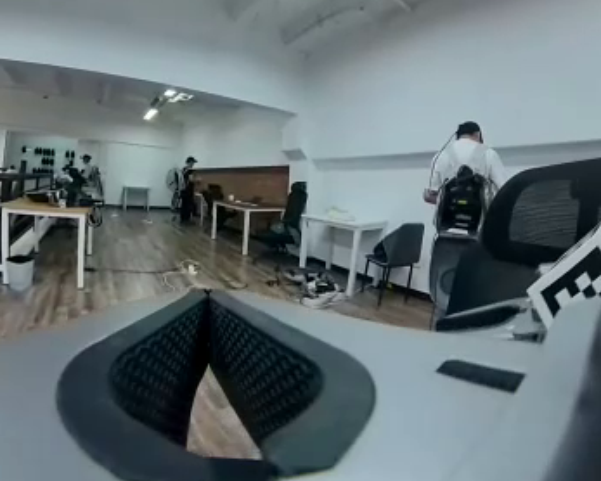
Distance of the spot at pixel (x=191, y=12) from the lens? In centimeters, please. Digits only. 214
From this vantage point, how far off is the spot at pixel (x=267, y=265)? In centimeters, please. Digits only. 371
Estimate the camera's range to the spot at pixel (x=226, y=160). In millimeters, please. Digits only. 5486
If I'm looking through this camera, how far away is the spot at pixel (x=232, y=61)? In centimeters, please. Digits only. 269
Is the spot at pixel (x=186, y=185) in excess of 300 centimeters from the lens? yep
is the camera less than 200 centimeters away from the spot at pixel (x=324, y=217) nope
